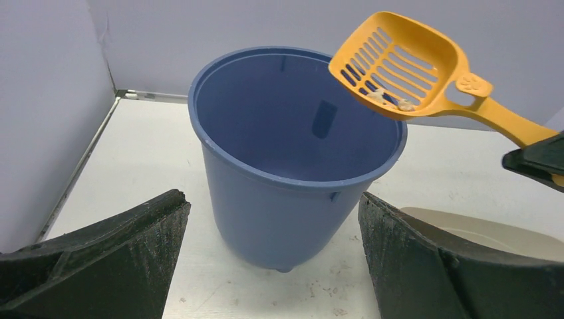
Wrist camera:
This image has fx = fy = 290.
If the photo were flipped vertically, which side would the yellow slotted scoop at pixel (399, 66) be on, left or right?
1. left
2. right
2
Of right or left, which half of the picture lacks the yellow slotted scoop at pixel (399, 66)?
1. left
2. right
1
